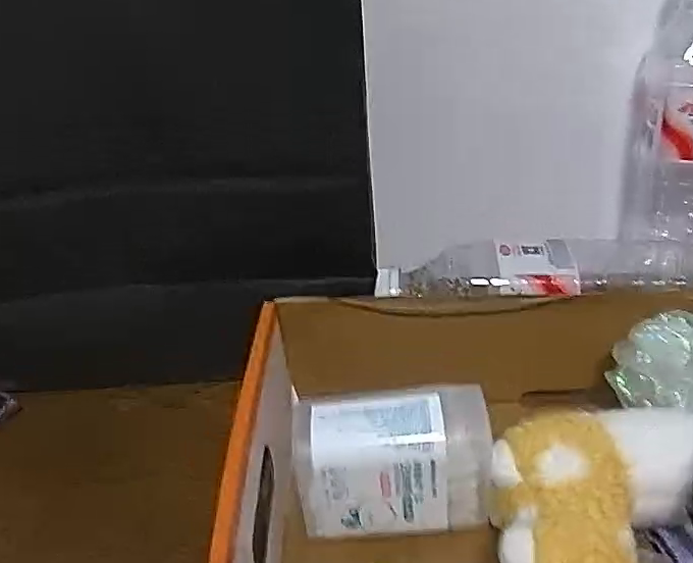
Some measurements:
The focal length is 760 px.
The distance from the camera to the spot at pixel (272, 303) is 38.6 cm.
The spot at pixel (460, 39) sits 47.3 cm from the camera.
Looking through the camera, the spot at pixel (438, 366) is about 40.6 cm away.
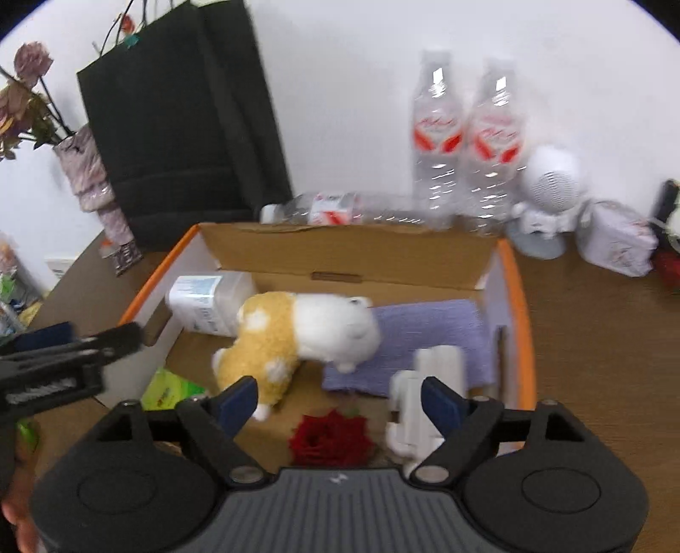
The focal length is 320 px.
The distance from the camera to the spot at pixel (287, 309) is 24.8 cm.
The spot at pixel (475, 446) sits 6.5 cm from the camera.
Looking through the camera, the spot at pixel (175, 250) is about 30.2 cm away.
